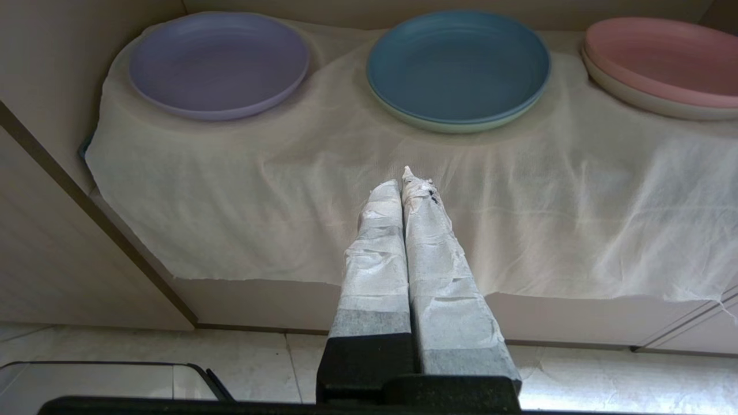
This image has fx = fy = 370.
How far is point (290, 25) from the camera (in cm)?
52.7
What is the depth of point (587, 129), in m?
0.377
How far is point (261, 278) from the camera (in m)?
0.503
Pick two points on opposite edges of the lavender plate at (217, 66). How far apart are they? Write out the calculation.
True span ≈ 19.3 cm
Edge pixels: (129, 66), (307, 66)
Apparent span = 307 − 129 = 178 px
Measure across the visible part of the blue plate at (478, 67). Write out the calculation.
True span ≈ 19.0 cm
Edge pixels: (367, 67), (550, 67)
Apparent span = 550 − 367 = 183 px
